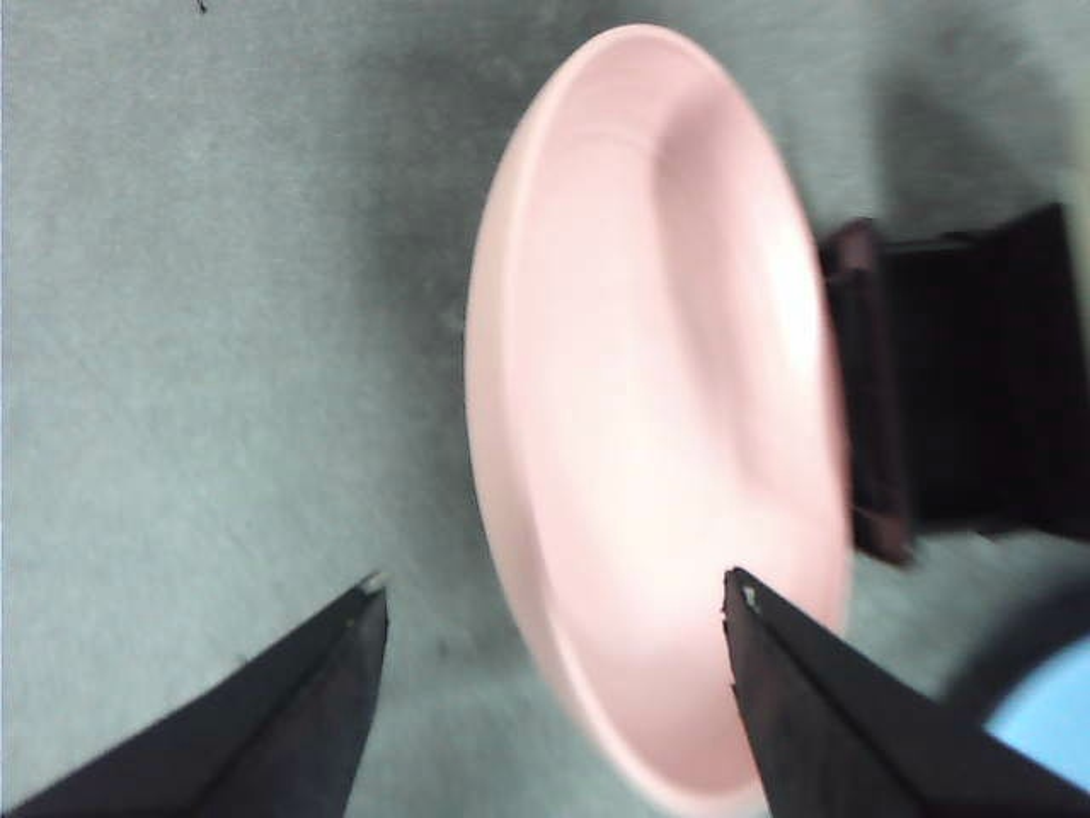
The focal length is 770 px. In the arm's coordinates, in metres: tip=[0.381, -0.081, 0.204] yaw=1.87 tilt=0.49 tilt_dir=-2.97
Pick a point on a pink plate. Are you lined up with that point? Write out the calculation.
Pink plate: pixel (653, 396)
Going straight down, the gripper lands at: (554, 582)
Error right in the image ≈ 0.040 m
Error up in the image ≈ 0.052 m
Image right, in the arm's axes = (cos(yaw), sin(yaw)) = (cos(1.87), sin(1.87)) = (-0.295, 0.956)
Image up, in the arm's axes = (-sin(yaw), cos(yaw)) = (-0.956, -0.295)
Move = error right * image right + error up * image up = 0.040 * (-0.295, 0.956) + 0.052 * (-0.956, -0.295) = (-0.062, 0.023) m
Target = tip + move = (0.381, -0.081) + (-0.062, 0.023) = (0.319, -0.058) m
Length of the move = sqrt((-0.062)^2 + 0.023^2) = 0.066 m
Lined up (within 0.02 m)? 0.066 >= 0.02, so no
